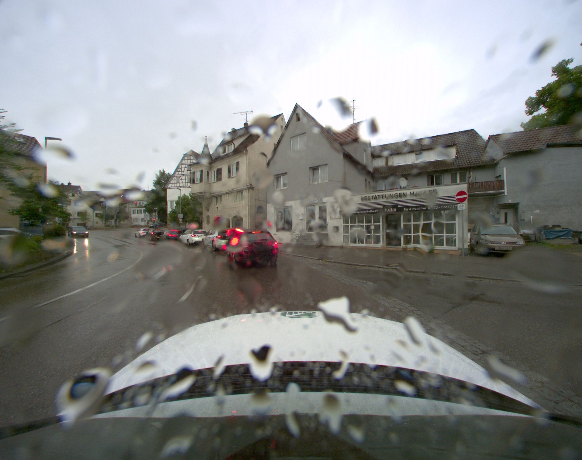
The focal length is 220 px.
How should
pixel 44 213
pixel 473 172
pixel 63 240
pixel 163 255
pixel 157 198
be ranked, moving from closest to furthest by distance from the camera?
pixel 163 255
pixel 44 213
pixel 63 240
pixel 473 172
pixel 157 198

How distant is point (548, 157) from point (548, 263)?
13.7m

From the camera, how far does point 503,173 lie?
18215 millimetres

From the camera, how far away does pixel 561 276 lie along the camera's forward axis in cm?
702

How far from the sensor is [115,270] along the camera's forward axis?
8.76m

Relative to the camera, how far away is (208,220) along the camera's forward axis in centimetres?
2739

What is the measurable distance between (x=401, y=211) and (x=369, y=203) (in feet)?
7.72

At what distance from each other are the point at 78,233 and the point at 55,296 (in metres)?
36.9

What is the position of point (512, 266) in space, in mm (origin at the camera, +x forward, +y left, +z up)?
(8431, -8414, -1443)

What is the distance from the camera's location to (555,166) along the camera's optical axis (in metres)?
16.6

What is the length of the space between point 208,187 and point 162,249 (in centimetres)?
1197

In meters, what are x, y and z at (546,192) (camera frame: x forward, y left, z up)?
(16.87, -19.48, 2.80)

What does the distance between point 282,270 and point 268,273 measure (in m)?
0.55

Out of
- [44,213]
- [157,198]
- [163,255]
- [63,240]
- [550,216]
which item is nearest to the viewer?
[163,255]

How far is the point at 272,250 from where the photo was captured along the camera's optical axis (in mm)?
8364

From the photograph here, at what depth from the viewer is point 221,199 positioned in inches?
1014

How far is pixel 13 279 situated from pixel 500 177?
31.8 metres

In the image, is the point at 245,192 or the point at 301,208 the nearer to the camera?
the point at 301,208

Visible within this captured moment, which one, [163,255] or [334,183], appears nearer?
[163,255]

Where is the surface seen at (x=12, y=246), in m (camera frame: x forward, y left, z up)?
(9.54, 12.39, -0.77)

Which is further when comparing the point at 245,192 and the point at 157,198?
the point at 157,198

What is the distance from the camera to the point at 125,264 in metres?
10.1

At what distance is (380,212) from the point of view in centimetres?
1383
